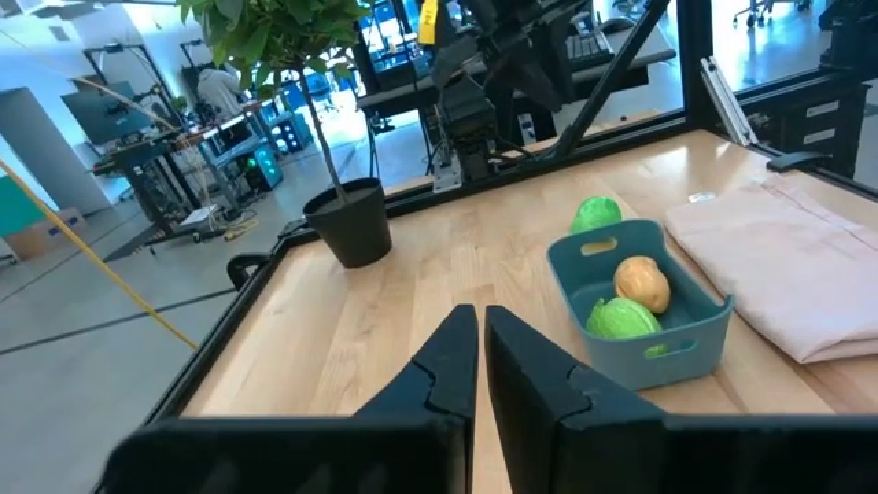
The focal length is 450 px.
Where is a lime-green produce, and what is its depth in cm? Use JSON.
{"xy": [598, 213], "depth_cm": 48.7}
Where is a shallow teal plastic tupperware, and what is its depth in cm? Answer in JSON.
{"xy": [690, 336], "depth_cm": 29.8}
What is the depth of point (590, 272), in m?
0.431
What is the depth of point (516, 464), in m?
0.080
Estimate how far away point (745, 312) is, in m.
0.341
